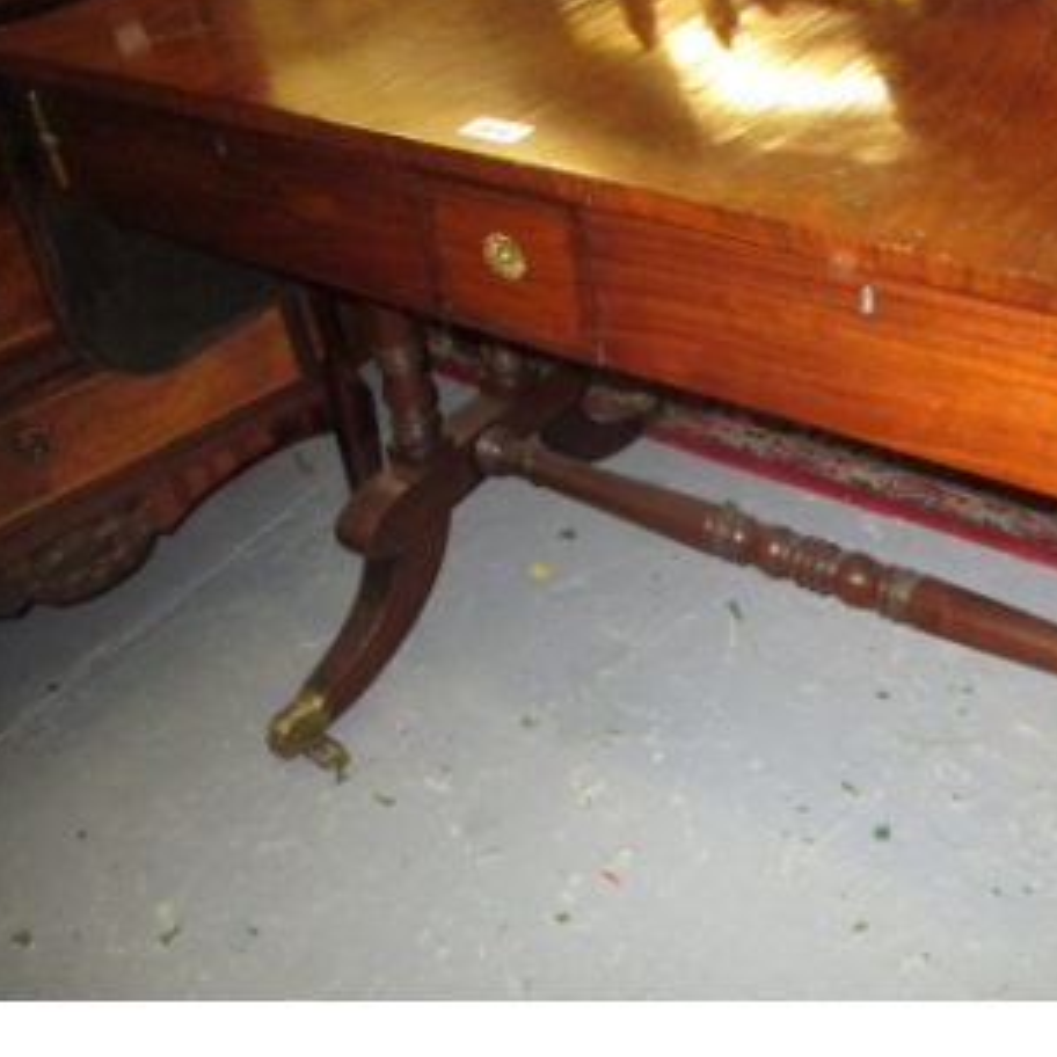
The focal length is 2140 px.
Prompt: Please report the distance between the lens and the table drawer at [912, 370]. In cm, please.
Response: 128.9cm or so.

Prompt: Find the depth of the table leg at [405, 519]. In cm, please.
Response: Maybe 181.0cm.

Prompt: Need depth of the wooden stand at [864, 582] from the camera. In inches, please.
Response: I'd estimate 67.0in.

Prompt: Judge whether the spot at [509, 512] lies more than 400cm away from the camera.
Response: No

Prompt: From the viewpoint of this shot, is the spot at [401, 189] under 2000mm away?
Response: Yes

